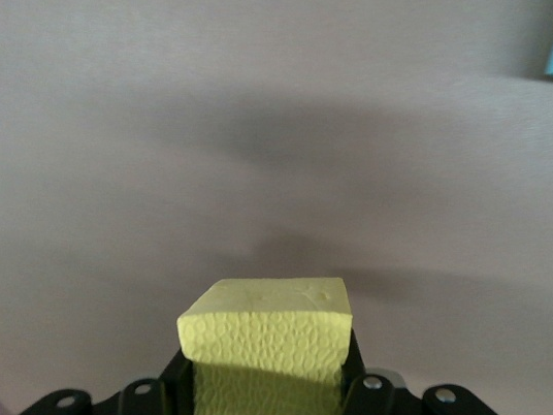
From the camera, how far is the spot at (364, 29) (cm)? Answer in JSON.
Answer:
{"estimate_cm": 20.9}
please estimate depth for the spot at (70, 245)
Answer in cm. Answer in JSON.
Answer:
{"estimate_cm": 30.9}
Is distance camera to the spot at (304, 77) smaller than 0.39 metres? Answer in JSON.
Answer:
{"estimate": true}
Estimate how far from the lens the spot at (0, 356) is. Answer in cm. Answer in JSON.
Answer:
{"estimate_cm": 36.3}
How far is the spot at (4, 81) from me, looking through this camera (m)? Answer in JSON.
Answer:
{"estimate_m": 0.298}
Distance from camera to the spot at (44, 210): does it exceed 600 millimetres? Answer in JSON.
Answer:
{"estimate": false}
